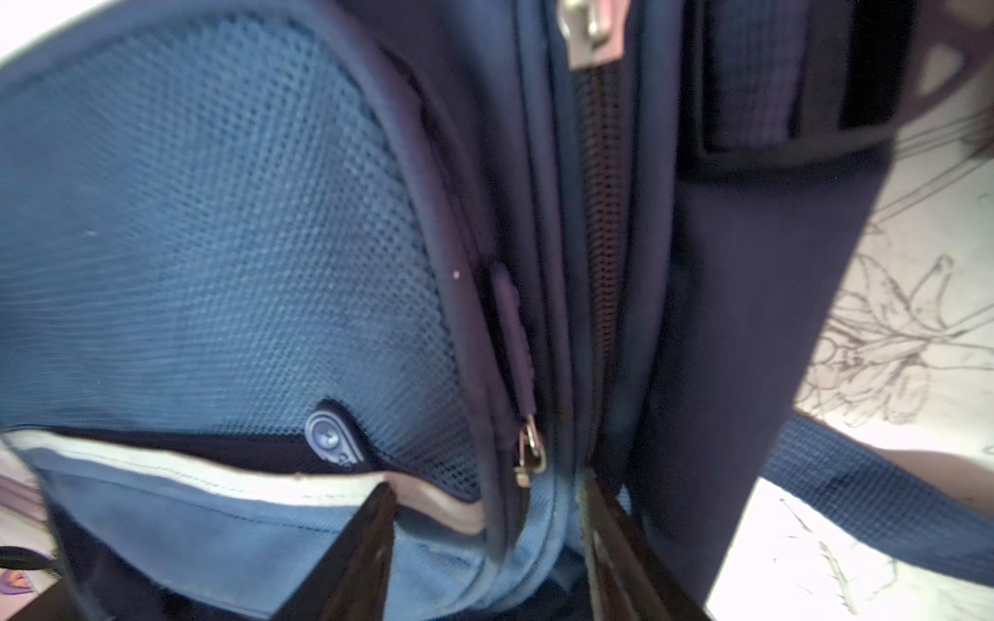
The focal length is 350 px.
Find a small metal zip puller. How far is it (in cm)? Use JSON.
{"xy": [588, 22], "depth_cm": 6.3}
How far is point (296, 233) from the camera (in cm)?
7.1
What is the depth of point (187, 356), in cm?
9.4
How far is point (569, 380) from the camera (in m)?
0.090
